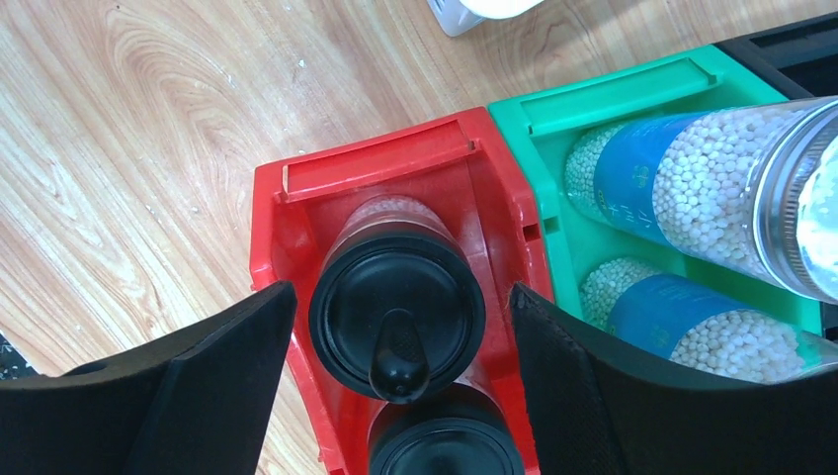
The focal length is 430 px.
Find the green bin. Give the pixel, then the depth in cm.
column 632, row 89, 20.9 cm
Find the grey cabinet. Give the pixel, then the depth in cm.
Can't see any grey cabinet.
